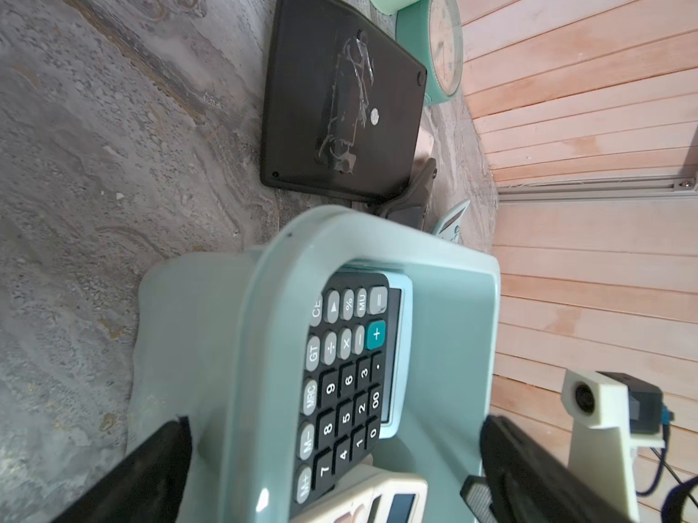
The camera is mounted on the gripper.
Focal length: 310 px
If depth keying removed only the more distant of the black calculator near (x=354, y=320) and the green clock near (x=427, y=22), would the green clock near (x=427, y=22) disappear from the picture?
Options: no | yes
yes
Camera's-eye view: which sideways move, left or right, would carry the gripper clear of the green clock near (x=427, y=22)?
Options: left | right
left
